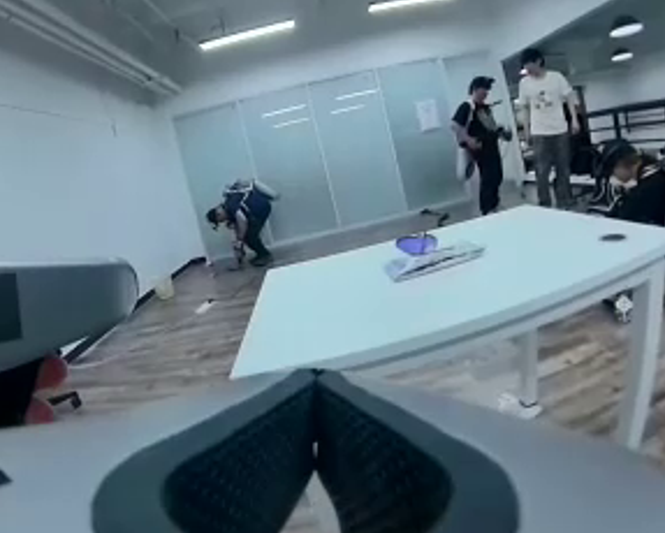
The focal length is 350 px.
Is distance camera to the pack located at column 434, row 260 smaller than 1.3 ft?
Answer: nope
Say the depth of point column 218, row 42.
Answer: 11.4 ft
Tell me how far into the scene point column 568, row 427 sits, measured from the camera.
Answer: 3.5 ft
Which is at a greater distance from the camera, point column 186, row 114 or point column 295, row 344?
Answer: point column 186, row 114
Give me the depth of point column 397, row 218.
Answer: 16.6 ft
